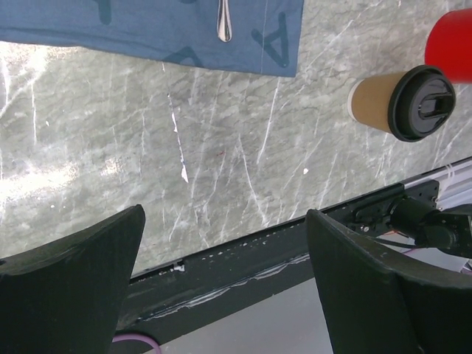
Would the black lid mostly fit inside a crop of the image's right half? Yes
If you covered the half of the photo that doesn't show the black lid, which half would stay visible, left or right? Right
